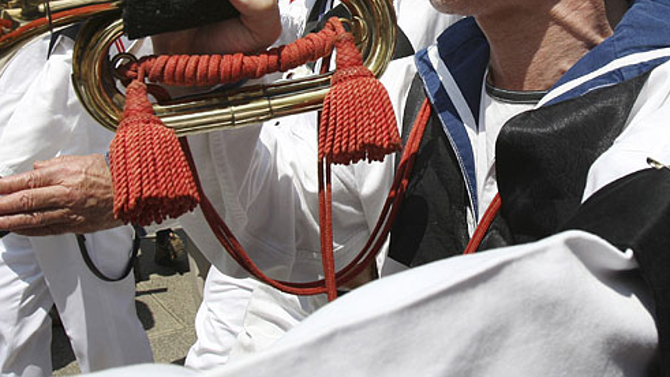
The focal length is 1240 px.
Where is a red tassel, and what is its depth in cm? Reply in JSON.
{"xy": [149, 165], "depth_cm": 91.9}
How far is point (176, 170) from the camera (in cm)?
92.3
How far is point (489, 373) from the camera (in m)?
0.616
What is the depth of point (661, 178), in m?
0.693
